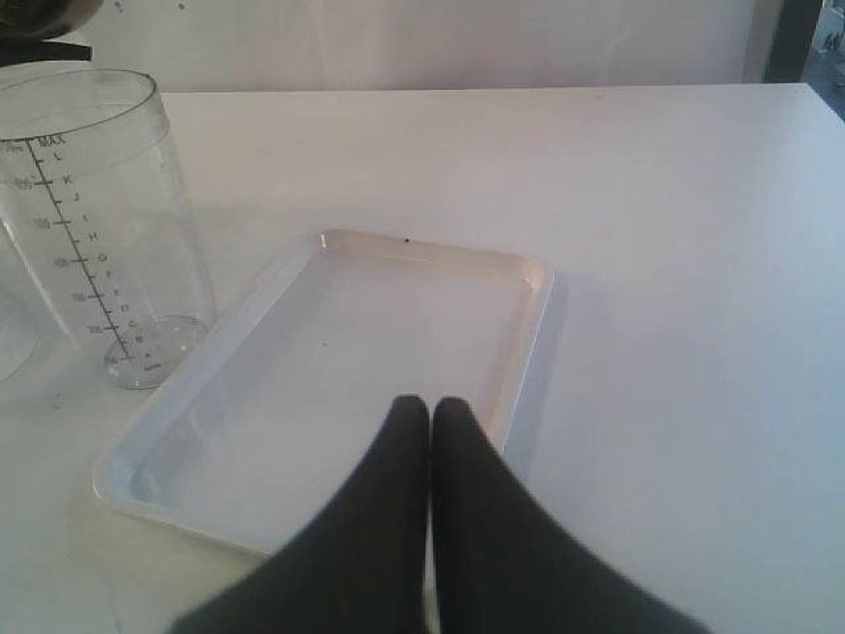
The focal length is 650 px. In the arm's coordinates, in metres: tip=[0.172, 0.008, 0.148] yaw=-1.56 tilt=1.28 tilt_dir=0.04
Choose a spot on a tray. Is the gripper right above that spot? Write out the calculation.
Tray: pixel (357, 330)
Going straight down, the gripper lands: below the image
Offset right in the image ≈ -0.047 m
Offset up in the image ≈ 0.203 m
Image right, in the arm's axes = (cos(yaw), sin(yaw)) = (cos(-1.56), sin(-1.56)) = (0.011, -1.000)
Image up, in the arm's axes = (-sin(yaw), cos(yaw)) = (1.000, 0.011)
Move = offset right * image right + offset up * image up = -0.047 * (0.011, -1.000) + 0.203 * (1.000, 0.011) = (0.202, 0.049) m
Target = tip + move = (0.172, 0.008) + (0.202, 0.049) = (0.374, 0.057) m
Distance to move = sqrt(0.202^2 + 0.049^2) = 0.208 m
Lined up (within 0.02 m)? 0.208 >= 0.02, so no
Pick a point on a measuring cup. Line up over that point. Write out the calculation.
Measuring cup: pixel (106, 223)
Going straight down, the gripper lands: below the image
Offset right in the image ≈ -0.139 m
Offset up in the image ≈ 0.167 m
Image right, in the arm's axes = (cos(yaw), sin(yaw)) = (cos(-1.56), sin(-1.56)) = (0.011, -1.000)
Image up, in the arm's axes = (-sin(yaw), cos(yaw)) = (1.000, 0.011)
Move = offset right * image right + offset up * image up = -0.139 * (0.011, -1.000) + 0.167 * (1.000, 0.011) = (0.165, 0.141) m
Target = tip + move = (0.172, 0.008) + (0.165, 0.141) = (0.337, 0.149) m
Distance to move = sqrt(0.165^2 + 0.141^2) = 0.217 m
Lined up before the move (within 0.02 m)? 0.217 >= 0.02, so no
